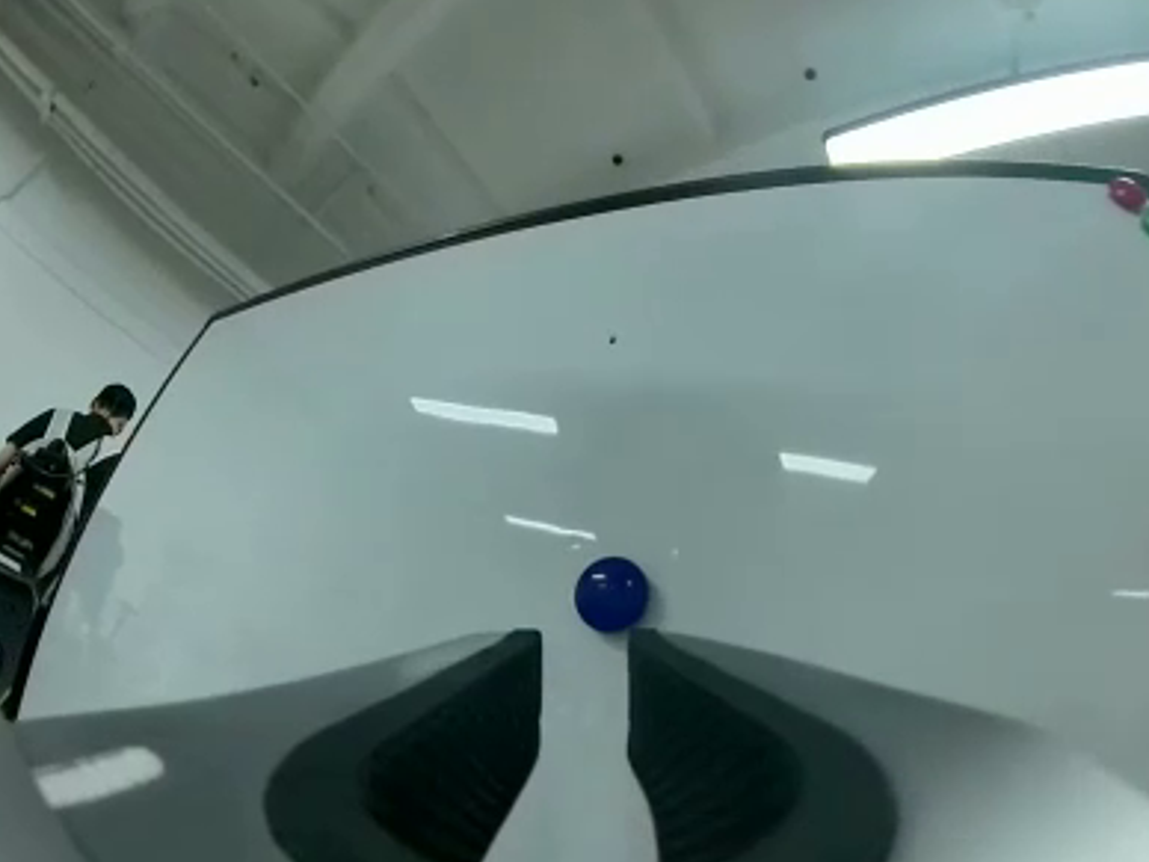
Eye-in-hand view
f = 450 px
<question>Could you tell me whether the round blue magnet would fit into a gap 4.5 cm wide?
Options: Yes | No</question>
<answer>Yes</answer>
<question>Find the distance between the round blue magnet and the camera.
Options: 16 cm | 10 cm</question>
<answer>16 cm</answer>
